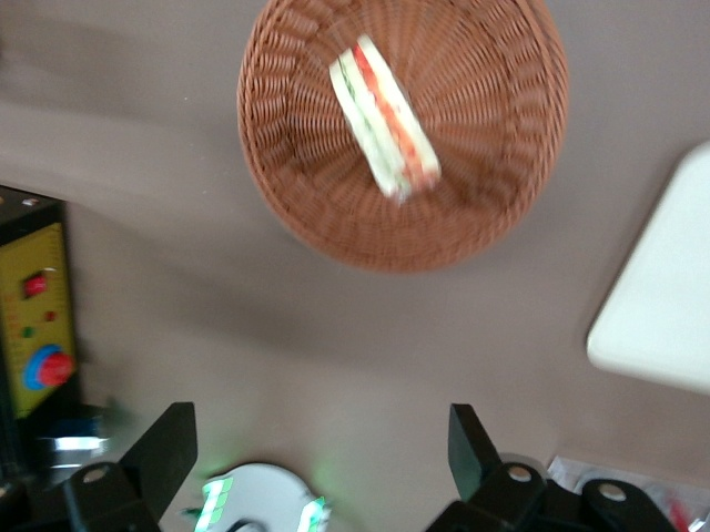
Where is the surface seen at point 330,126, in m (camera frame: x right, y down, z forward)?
(-0.028, -0.145, 0.430)

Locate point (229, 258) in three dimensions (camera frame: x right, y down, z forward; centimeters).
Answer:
(-15.5, -1.6, 51.7)

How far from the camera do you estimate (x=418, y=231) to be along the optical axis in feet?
1.505

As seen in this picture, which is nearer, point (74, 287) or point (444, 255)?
point (444, 255)

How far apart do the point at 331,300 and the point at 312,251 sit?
0.068 m

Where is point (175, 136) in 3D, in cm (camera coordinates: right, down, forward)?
(-19.6, -14.5, 46.0)

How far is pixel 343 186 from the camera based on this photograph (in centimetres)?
45.9

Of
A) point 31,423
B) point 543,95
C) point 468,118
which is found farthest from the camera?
point 31,423

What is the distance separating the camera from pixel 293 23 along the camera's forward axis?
0.376 meters

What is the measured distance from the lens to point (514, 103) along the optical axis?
0.404 meters

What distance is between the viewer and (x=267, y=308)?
0.542m

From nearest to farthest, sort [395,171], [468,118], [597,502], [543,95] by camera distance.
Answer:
[597,502] < [395,171] < [543,95] < [468,118]

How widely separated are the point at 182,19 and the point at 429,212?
0.308 meters

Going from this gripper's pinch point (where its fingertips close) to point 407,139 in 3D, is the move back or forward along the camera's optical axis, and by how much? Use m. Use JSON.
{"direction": "forward", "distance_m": 0.179}

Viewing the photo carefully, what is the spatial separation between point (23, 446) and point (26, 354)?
0.414 feet

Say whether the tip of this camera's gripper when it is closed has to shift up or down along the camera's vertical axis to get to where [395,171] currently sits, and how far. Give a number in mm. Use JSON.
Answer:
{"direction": "up", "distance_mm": 132}

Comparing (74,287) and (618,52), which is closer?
(618,52)

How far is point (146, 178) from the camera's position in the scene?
484mm

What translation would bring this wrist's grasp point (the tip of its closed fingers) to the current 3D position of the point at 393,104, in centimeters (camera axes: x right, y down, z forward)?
(4.1, -18.9, 18.8)

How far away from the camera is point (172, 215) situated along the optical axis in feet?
1.640

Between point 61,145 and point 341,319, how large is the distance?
1.227 feet

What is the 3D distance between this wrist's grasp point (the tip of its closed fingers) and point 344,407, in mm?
456

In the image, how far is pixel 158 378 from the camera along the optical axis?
1.996ft

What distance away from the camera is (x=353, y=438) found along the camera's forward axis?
2.045 ft

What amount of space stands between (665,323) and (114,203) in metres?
0.657

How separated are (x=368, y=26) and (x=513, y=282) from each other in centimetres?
30.9

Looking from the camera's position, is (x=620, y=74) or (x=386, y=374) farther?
(x=386, y=374)
